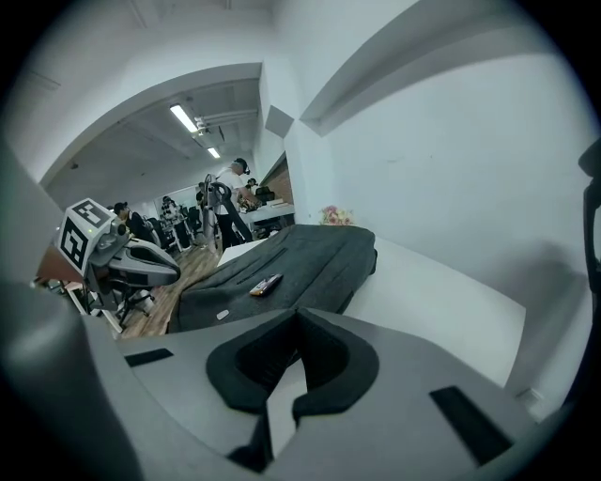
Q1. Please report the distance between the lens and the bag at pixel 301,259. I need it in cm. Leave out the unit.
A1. 31.1

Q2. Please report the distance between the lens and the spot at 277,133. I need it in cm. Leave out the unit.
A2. 113.3

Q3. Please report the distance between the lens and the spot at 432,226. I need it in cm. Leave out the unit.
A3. 41.4

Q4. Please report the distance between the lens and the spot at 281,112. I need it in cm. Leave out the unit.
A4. 80.7

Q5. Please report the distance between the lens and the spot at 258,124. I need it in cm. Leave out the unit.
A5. 244.0

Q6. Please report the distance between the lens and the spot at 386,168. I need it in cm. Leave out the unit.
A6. 53.8

